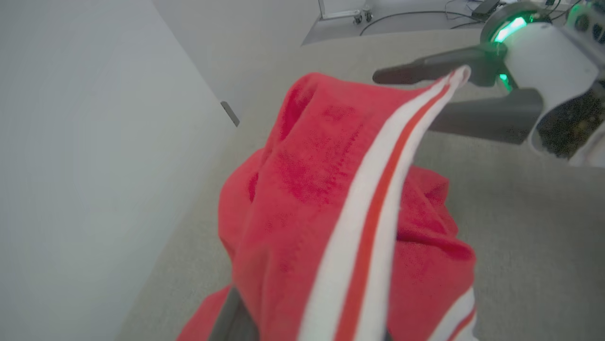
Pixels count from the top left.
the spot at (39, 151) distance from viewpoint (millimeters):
294
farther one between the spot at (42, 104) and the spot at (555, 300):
spot at (42, 104)
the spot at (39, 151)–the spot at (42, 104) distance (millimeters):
63
